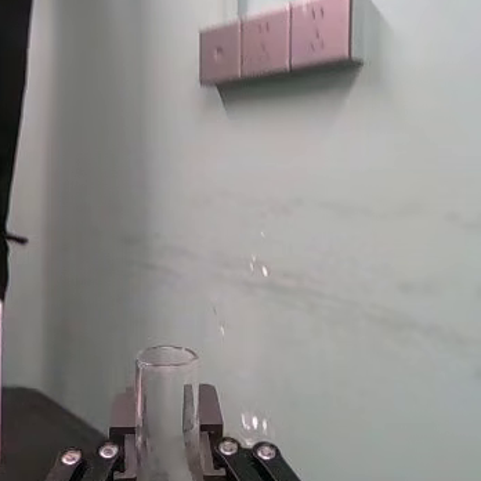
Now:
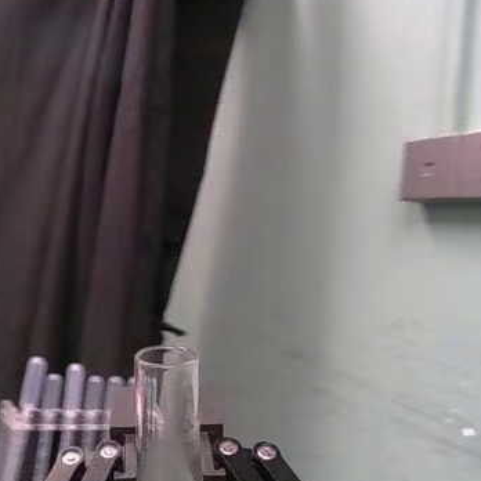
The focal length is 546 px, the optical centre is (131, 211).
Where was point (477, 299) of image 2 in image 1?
[264, 162]
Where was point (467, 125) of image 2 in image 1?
[246, 11]
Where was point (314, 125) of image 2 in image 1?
[123, 24]
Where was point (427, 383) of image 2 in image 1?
[233, 240]
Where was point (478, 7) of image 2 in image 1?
out of view
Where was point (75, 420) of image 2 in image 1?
out of view
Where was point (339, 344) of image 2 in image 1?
[163, 223]
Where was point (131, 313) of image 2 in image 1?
out of view
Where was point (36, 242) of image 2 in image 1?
out of view
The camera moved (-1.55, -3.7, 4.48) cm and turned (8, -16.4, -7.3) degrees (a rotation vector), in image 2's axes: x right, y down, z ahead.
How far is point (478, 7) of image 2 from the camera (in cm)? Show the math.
Match in image 1: out of view, so can't triangulate
Estimated depth: about 75.6 cm
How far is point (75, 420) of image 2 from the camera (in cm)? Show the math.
Match in image 1: out of view, so can't triangulate
Estimated depth: about 55.1 cm
